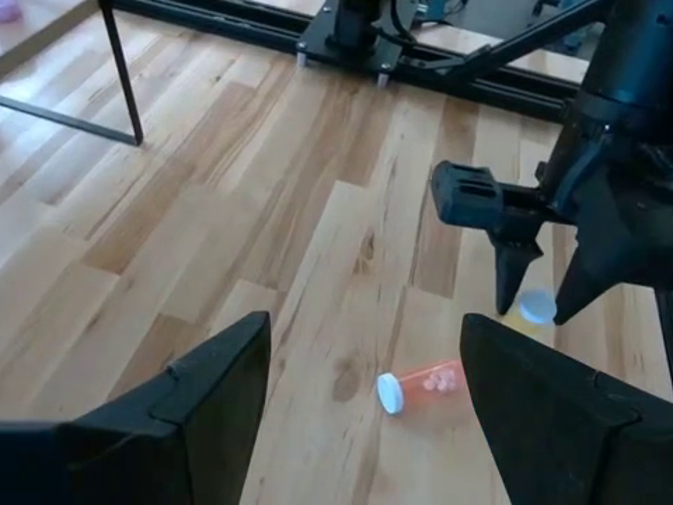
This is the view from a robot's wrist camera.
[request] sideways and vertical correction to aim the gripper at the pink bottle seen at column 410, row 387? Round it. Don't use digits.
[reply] right five centimetres, down fifteen centimetres
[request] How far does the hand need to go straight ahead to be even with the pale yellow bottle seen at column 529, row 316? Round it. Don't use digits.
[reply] nineteen centimetres
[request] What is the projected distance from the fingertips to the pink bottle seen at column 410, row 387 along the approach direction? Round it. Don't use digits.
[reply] nineteen centimetres
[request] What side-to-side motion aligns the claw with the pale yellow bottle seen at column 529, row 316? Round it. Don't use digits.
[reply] right thirteen centimetres
